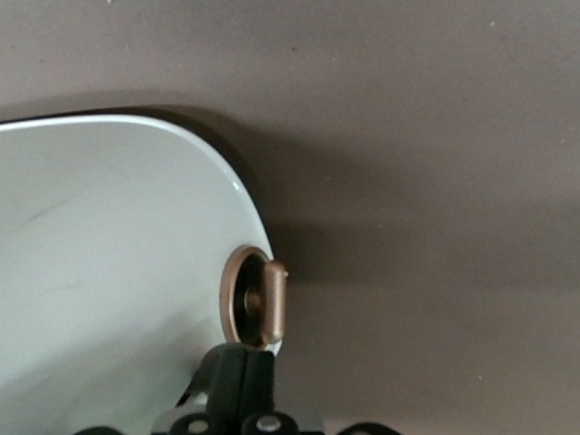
far object the surface at (93, 190) vs the surface at (48, 377):
surface at (93, 190)
measured depth of the surface at (3, 112) (cm):
25.7
estimated depth of the small round knob (cm):
20.5
